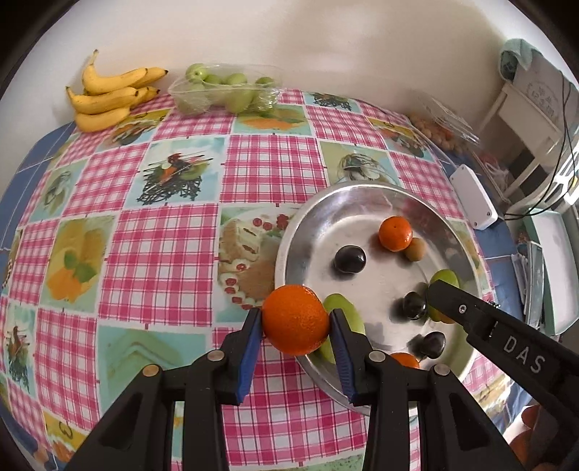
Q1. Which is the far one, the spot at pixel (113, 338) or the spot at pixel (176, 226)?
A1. the spot at pixel (176, 226)

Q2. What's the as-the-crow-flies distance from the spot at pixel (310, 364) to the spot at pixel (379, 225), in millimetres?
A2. 172 mm

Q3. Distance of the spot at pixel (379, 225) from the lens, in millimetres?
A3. 239 mm

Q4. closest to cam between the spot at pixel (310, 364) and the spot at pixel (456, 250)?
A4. the spot at pixel (310, 364)

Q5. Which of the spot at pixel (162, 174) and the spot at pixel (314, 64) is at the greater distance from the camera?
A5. the spot at pixel (314, 64)

